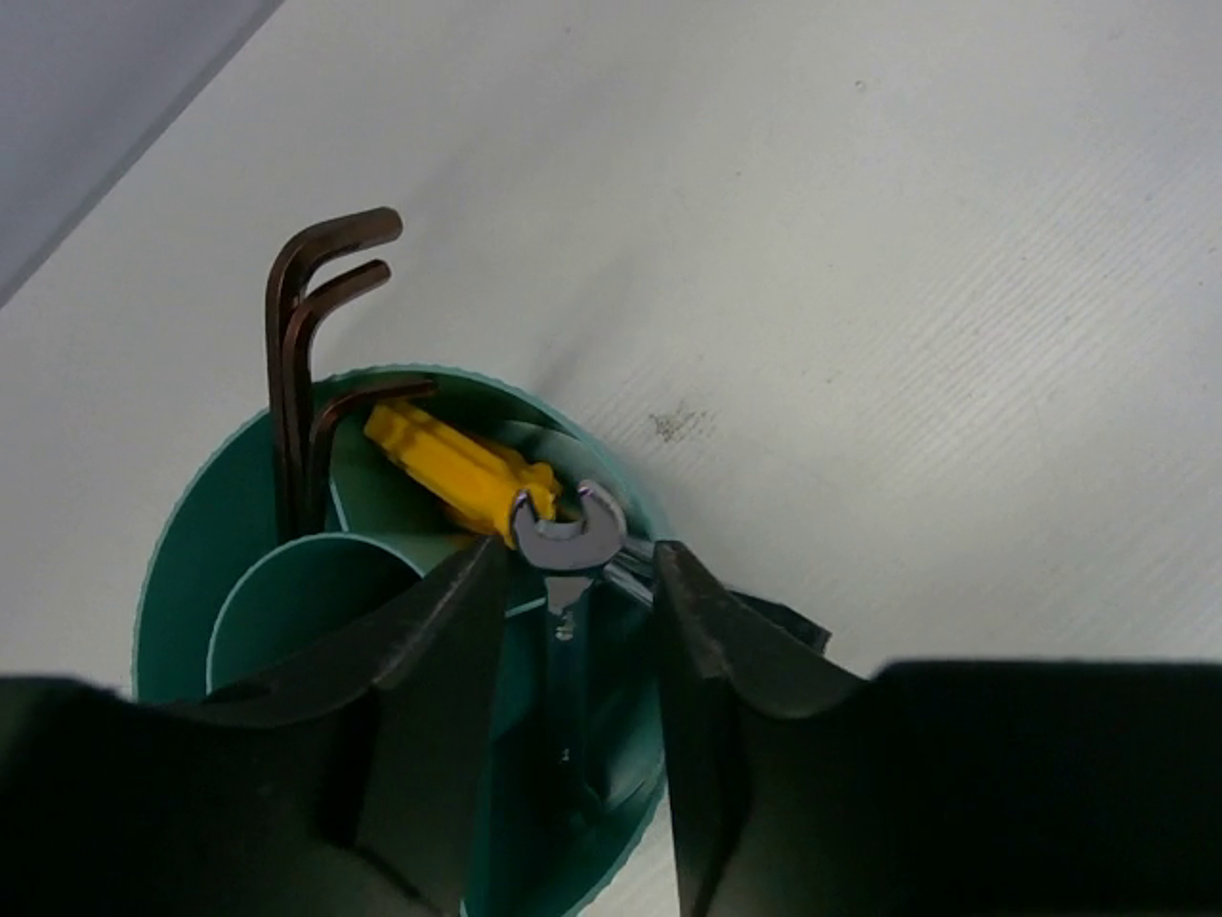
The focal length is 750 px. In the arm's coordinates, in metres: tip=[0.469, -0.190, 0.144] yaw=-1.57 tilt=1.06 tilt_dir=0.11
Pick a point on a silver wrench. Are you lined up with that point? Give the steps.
Silver wrench: pixel (569, 537)
Spot straight below the gripper: (597, 560)
Error right in the picture ≈ -0.007 m
Error up in the picture ≈ 0.005 m
Picture right, in the arm's axes = (cos(yaw), sin(yaw)) = (cos(-1.57), sin(-1.57)) = (0.001, -1.000)
Picture up, in the arm's axes = (-sin(yaw), cos(yaw)) = (1.000, 0.001)
Move = error right · picture right + error up · picture up = -0.007 · (0.001, -1.000) + 0.005 · (1.000, 0.001) = (0.005, 0.007) m
Goal = tip + move = (0.469, -0.190) + (0.005, 0.007) = (0.474, -0.183) m
Distance to move = √(0.005² + 0.007²) = 0.009 m
Lined up (within 0.02 m)? 0.009 < 0.02, so yes
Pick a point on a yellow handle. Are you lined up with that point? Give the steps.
Yellow handle: pixel (461, 476)
Spot straight below the gripper: (597, 560)
Error right in the picture ≈ -0.032 m
Error up in the picture ≈ 0.019 m
Picture right, in the arm's axes = (cos(yaw), sin(yaw)) = (cos(-1.57), sin(-1.57)) = (0.001, -1.000)
Picture up, in the arm's axes = (-sin(yaw), cos(yaw)) = (1.000, 0.001)
Move = error right · picture right + error up · picture up = -0.032 · (0.001, -1.000) + 0.019 · (1.000, 0.001) = (0.019, 0.032) m
Goal = tip + move = (0.469, -0.190) + (0.019, 0.032) = (0.488, -0.158) m
Distance to move = √(0.019² + 0.032²) = 0.037 m
Lined up (within 0.02 m)? 0.037 ≥ 0.02, so no
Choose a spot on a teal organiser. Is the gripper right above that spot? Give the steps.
Teal organiser: pixel (182, 595)
Spot straight below the gripper: (597, 560)
Error right in the picture ≈ -0.123 m
Error up in the picture ≈ -0.010 m
Picture right, in the arm's axes = (cos(yaw), sin(yaw)) = (cos(-1.57), sin(-1.57)) = (0.001, -1.000)
Picture up, in the arm's axes = (-sin(yaw), cos(yaw)) = (1.000, 0.001)
Move = error right · picture right + error up · picture up = -0.123 · (0.001, -1.000) + (-0.010) · (1.000, 0.001) = (-0.010, 0.123) m
Goal = tip + move = (0.469, -0.190) + (-0.010, 0.123) = (0.459, -0.067) m
Distance to move = √((-0.010)² + 0.123²) = 0.123 m
Lined up (within 0.02 m)? 0.123 ≥ 0.02, so no
